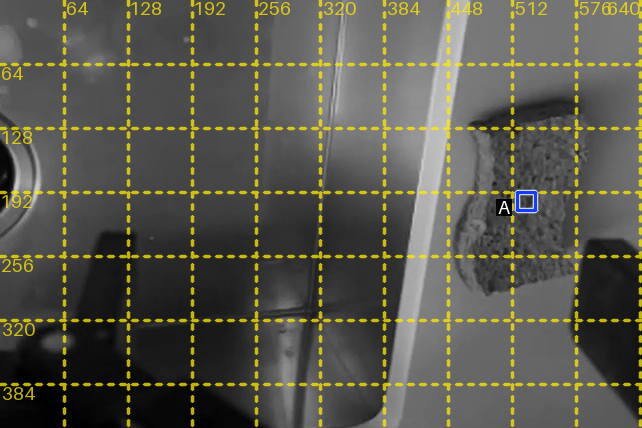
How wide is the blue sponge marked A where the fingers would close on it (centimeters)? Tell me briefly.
That'd be about 5.8 cm.
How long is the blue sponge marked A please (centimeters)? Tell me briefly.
I'd guess 10.8 cm.
